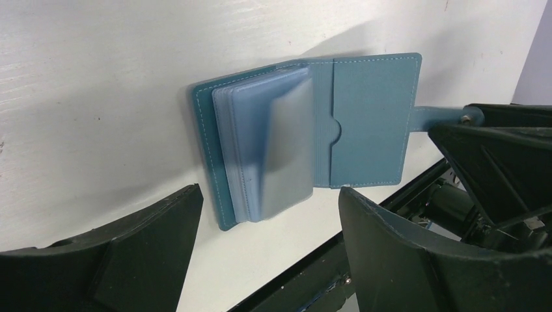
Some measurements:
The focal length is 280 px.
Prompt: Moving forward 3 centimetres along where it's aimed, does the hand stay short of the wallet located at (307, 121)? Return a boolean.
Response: true

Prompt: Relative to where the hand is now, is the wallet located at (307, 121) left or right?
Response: right

